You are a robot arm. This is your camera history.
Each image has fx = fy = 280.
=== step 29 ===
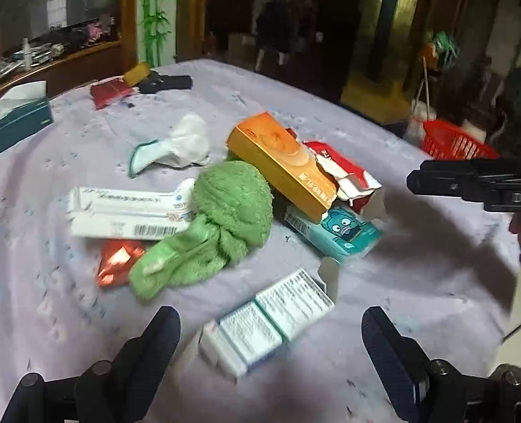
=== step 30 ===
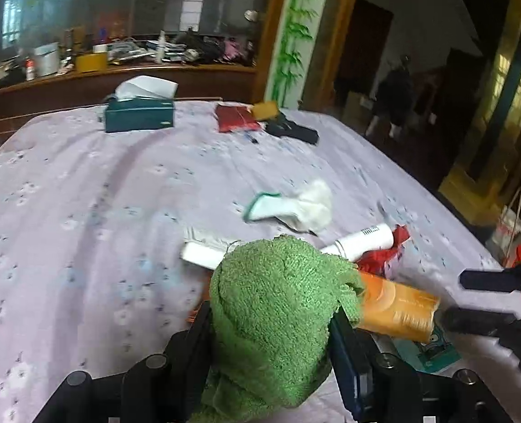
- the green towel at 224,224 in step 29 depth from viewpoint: 19.2 cm.
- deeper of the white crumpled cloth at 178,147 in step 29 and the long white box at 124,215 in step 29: The white crumpled cloth.
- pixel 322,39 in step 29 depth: 287.2 cm.
